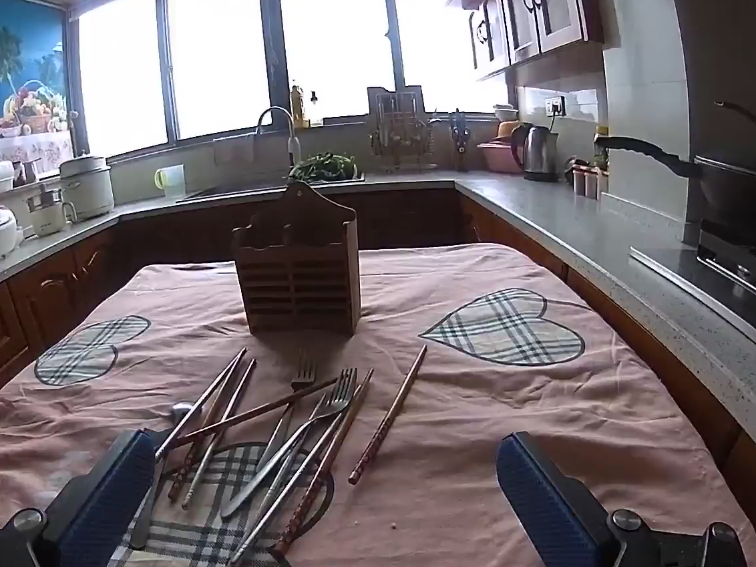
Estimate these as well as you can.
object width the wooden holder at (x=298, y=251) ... 15.4 cm
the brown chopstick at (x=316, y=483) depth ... 29.0 cm
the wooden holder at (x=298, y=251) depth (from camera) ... 48.8 cm
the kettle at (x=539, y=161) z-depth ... 139.5 cm
